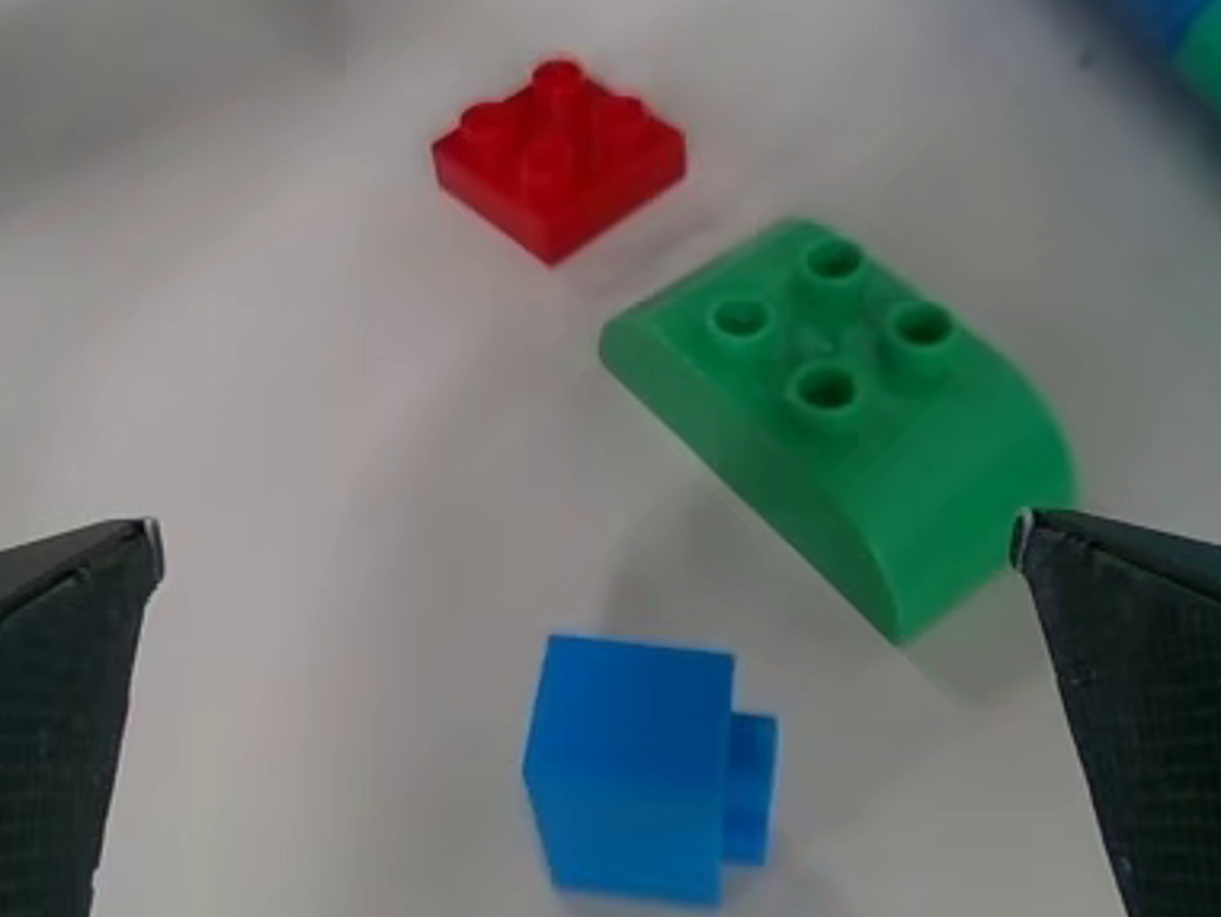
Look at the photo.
What is the camera-frame offset (left/right, up/down, forward/back) of the green block @ (831, 392) relative to the small blue block @ (648, 774)? (in millimeters) Answer: 28 mm right, 40 mm up and 45 mm forward
Quick one: in the image, is the green block @ (831, 392) right of the red block @ (556, 158) or left of it? Answer: right
For grasp planning: is the width of the red block @ (556, 158) less than 10 mm? Answer: no
To land on the green block @ (831, 392), should the red block @ (556, 158) move up or down on screen? Answer: down
For the small blue block @ (648, 774) to reach the red block @ (556, 158), which depth direction relative to the camera is needed: farther or closer? Answer: farther
